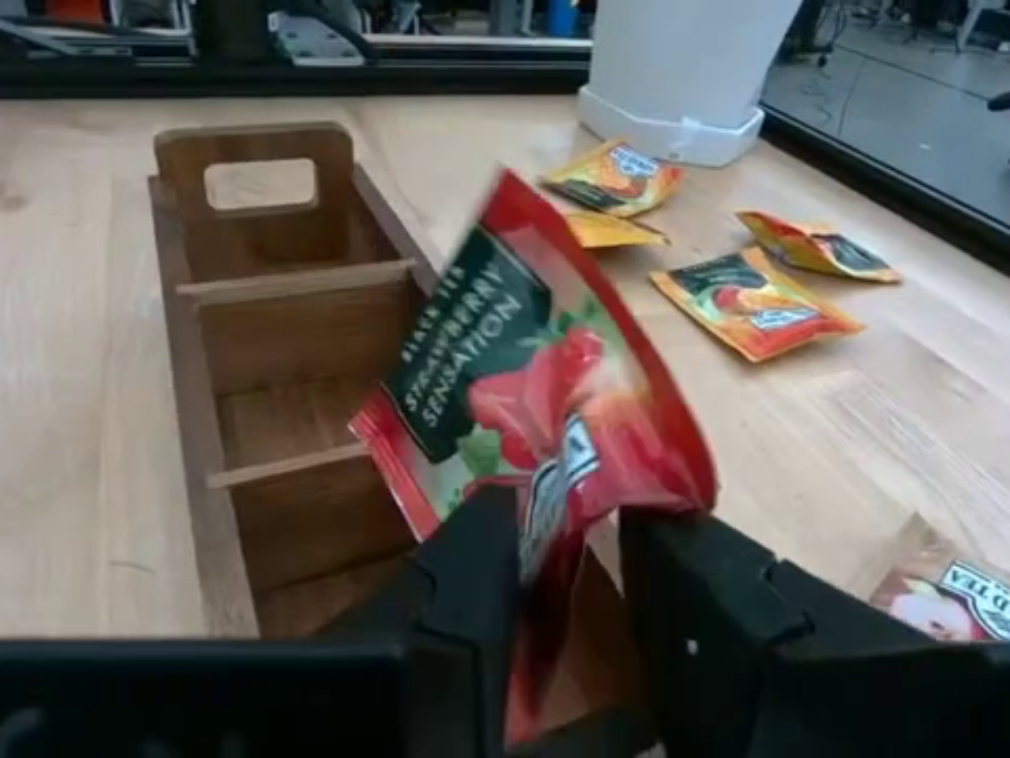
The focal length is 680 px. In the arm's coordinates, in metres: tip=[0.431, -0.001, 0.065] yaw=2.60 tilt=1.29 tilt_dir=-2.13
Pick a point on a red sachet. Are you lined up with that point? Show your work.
Red sachet: pixel (531, 411)
Going straight down, the gripper lands at: (568, 498)
Error right in the image ≈ -0.007 m
Error up in the image ≈ 0.006 m
Image right, in the arm's axes = (cos(yaw), sin(yaw)) = (cos(2.60), sin(2.60)) = (-0.857, 0.516)
Image up, in the arm's axes = (-sin(yaw), cos(yaw)) = (-0.516, -0.857)
Move = error right × image right + error up × image up = -0.007 × (-0.857, 0.516) + 0.006 × (-0.516, -0.857) = (0.003, -0.009) m
Goal = tip + move = (0.431, -0.001) + (0.003, -0.009) = (0.434, -0.010) m
Length of the move = √(0.003² + (-0.009)²) = 0.009 m
Lined up (within 0.02 m)? 0.009 < 0.02, so yes
